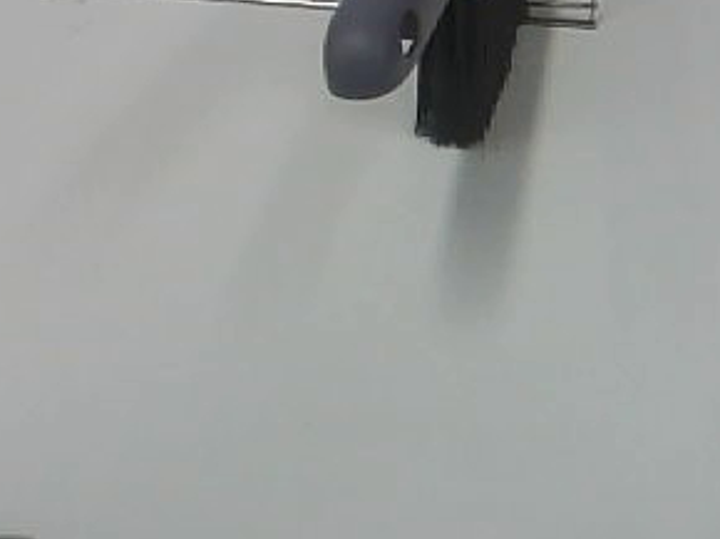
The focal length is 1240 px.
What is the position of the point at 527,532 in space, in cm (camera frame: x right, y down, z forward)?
(5.7, 8.9, 41.7)

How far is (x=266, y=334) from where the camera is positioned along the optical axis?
1.592 feet

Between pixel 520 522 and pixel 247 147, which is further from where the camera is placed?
pixel 247 147

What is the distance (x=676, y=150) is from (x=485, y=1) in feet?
0.365

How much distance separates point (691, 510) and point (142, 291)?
0.229 m

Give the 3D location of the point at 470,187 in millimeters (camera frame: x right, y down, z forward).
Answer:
(49, -36, 546)

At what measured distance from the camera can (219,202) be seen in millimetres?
542

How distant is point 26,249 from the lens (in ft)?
1.709

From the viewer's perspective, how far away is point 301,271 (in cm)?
51.0

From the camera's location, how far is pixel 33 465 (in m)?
0.440

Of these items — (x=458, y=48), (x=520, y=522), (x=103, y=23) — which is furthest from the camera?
(x=103, y=23)

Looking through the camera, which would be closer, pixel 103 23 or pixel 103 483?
pixel 103 483

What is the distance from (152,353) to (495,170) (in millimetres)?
178

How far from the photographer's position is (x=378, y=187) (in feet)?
1.796

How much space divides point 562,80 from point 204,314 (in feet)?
0.731

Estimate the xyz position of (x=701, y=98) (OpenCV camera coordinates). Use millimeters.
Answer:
(163, -82, 592)

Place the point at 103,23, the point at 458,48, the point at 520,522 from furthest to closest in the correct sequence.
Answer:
the point at 103,23 > the point at 458,48 > the point at 520,522

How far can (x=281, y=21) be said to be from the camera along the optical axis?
64.5cm

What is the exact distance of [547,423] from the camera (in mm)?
451

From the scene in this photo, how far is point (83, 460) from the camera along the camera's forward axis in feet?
1.449

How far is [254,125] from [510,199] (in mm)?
127

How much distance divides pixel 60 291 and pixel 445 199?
6.56 inches

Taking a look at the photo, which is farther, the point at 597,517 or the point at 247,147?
the point at 247,147
